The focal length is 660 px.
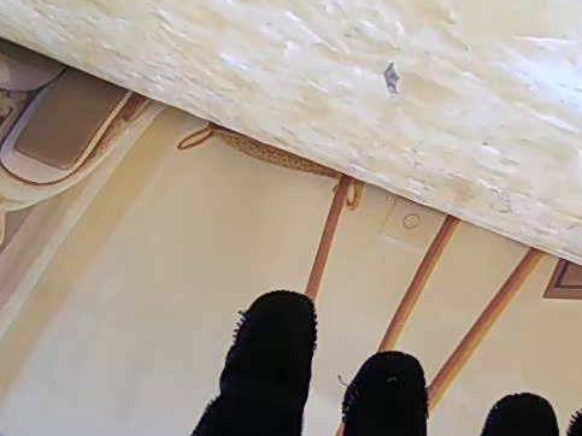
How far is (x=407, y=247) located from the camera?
542mm

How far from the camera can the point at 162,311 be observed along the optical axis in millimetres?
590

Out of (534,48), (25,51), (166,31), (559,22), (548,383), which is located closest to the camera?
(559,22)

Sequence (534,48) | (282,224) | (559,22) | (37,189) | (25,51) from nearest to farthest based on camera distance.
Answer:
(559,22)
(534,48)
(282,224)
(37,189)
(25,51)

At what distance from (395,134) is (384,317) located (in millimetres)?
187

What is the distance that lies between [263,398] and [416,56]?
0.200 metres

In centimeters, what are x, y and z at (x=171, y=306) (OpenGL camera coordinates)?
(-10.6, -8.0, -59.0)

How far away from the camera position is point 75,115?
27.30 inches

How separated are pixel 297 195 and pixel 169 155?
140 millimetres

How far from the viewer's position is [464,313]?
0.504 m

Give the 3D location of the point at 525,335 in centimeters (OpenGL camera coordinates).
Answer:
(17.7, -8.8, -48.1)

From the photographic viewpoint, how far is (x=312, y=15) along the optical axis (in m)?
0.293

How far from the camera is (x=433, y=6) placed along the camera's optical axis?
23.7cm

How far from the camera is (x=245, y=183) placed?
0.619m

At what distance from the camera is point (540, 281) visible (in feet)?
1.608

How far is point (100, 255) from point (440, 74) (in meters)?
0.427

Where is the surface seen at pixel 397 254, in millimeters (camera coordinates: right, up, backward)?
(89, -31, -543)

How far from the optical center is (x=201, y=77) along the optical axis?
1.597ft

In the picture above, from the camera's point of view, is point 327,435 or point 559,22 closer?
point 559,22

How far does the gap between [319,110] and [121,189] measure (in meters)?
0.292

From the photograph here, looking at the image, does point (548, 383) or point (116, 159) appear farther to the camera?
point (116, 159)

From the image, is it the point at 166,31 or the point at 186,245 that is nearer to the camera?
the point at 166,31

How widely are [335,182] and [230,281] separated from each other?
0.128 m
